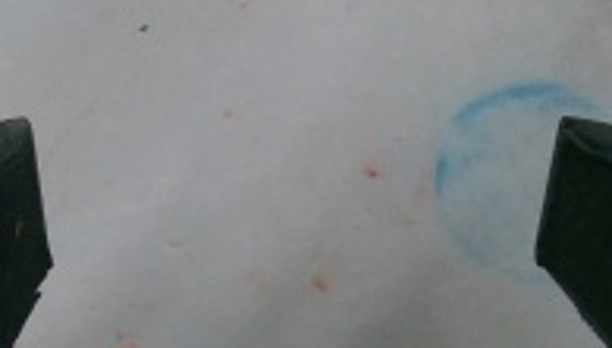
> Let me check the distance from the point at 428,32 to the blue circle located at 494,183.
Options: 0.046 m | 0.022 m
0.046 m
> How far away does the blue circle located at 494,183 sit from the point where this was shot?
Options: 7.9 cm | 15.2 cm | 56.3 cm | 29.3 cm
15.2 cm
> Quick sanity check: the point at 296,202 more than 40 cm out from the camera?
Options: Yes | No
No
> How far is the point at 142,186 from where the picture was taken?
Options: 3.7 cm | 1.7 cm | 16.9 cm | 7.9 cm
16.9 cm
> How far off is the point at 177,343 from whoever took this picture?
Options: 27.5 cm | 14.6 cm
14.6 cm
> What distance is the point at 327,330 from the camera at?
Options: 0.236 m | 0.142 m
0.142 m
